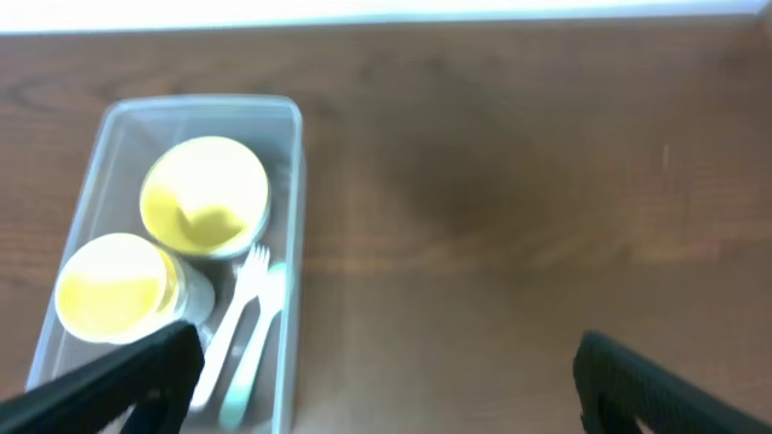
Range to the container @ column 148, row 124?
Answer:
37.9 cm
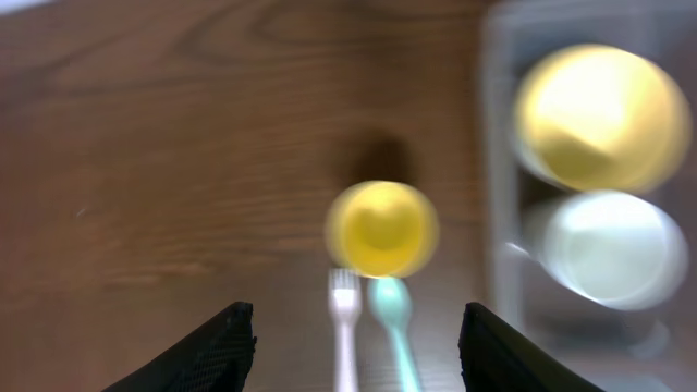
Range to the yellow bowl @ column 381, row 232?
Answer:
28.9 cm
